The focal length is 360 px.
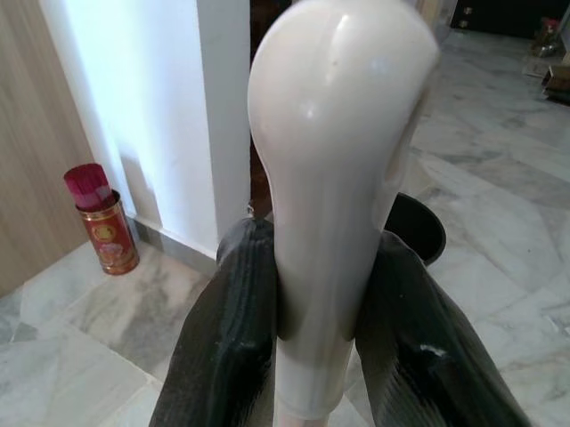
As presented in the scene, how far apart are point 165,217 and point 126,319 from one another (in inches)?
11.33

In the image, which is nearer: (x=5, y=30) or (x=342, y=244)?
(x=342, y=244)

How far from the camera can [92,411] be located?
30.83 inches

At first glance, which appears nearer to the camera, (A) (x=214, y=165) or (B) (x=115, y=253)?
(A) (x=214, y=165)

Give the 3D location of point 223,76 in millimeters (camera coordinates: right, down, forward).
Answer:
(-133, -271, 717)

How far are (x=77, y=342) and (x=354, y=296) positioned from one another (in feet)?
3.343

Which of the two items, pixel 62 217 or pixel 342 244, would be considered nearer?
pixel 342 244

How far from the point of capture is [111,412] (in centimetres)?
78.3

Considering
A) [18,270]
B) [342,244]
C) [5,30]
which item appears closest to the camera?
[342,244]

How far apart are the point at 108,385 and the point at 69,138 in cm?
63.4

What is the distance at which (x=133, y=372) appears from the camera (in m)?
0.841

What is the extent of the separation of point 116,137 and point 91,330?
0.497m

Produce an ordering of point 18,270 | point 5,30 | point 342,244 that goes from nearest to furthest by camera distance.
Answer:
point 342,244 → point 5,30 → point 18,270

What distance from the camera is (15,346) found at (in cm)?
87.4

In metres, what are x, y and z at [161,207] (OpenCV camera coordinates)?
(-0.355, -0.012, 1.001)

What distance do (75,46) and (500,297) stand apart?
1277 millimetres

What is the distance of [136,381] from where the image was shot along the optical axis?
827mm

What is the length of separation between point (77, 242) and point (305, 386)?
1.204 m

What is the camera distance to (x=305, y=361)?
9.1cm

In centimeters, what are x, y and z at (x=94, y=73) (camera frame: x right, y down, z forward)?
(-45.4, -32.3, 83.7)

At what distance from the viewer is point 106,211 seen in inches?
35.80

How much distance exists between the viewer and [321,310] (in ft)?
0.249

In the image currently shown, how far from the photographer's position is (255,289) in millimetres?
64
